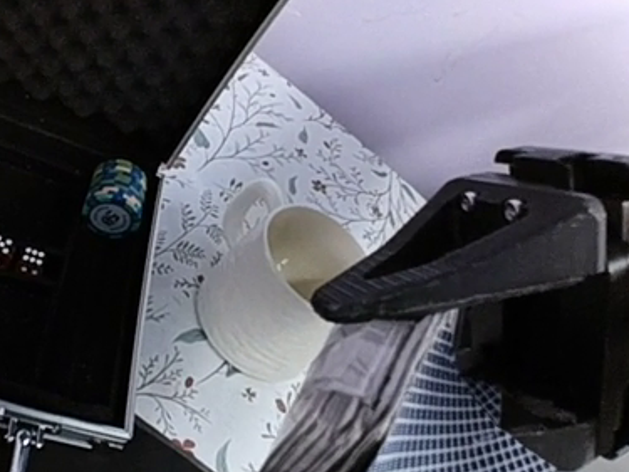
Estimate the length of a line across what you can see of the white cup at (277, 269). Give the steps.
Physical size ≈ 12.0 cm
Edge pixels: (235, 367), (306, 206)
Size in pixels = √((306 - 235)² + (367 - 206)²) = 176 px
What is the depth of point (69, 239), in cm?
34.3
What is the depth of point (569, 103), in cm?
63.1
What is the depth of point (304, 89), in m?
0.71
